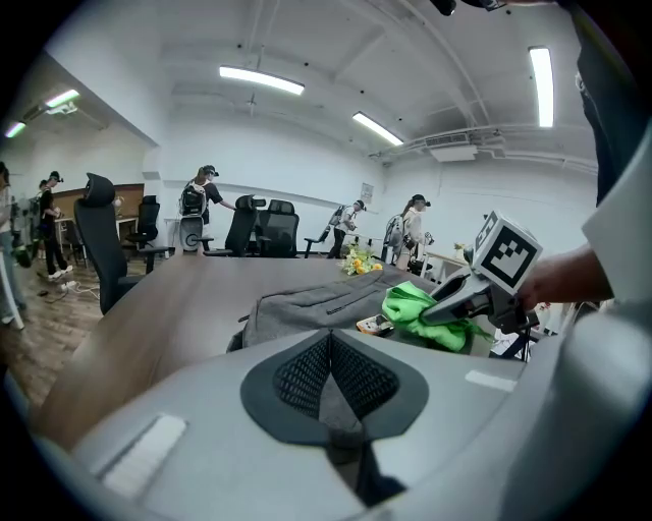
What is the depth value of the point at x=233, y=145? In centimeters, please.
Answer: 234.3 centimeters
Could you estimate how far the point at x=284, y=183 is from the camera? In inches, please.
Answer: 121.1 inches
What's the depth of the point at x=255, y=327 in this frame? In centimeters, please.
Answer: 19.5 centimeters
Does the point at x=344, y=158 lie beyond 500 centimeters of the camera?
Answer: No
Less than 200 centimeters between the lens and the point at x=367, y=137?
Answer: No
